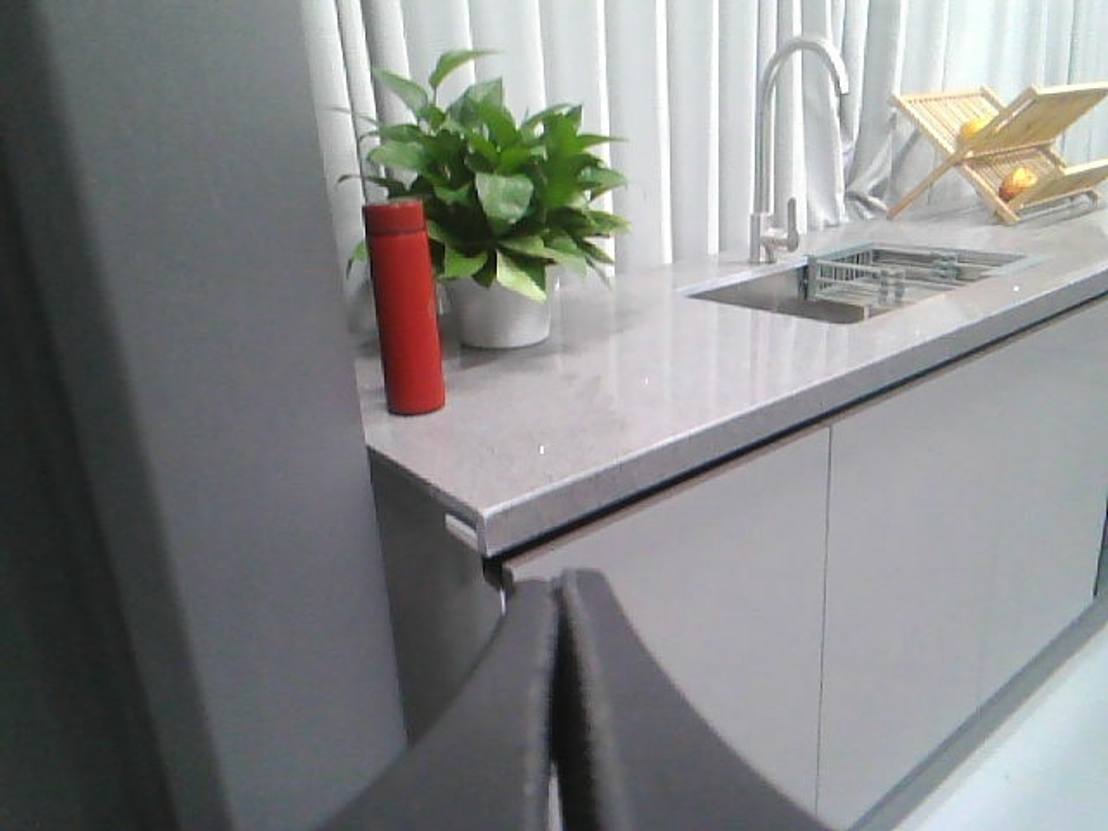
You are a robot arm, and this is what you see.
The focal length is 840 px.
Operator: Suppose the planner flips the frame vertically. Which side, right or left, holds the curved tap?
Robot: right
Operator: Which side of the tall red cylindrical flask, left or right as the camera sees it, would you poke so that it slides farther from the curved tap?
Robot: right
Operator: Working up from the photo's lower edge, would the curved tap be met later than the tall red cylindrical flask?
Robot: yes
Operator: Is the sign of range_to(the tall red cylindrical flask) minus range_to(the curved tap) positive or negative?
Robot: negative
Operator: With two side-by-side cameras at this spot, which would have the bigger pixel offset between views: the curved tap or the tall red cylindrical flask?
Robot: the tall red cylindrical flask
